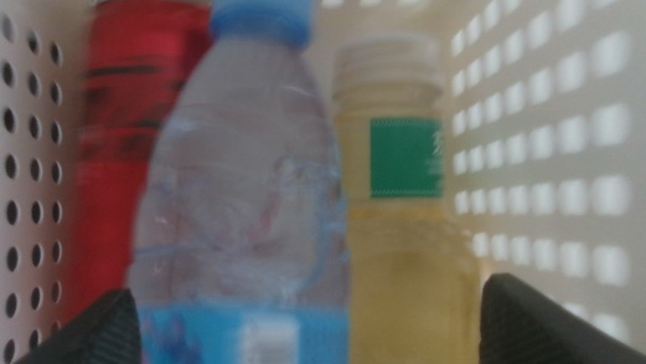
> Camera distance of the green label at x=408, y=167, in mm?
193
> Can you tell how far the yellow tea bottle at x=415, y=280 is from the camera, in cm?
19
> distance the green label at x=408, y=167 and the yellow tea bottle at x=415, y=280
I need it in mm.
38
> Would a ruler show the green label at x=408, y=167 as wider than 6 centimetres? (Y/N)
N.
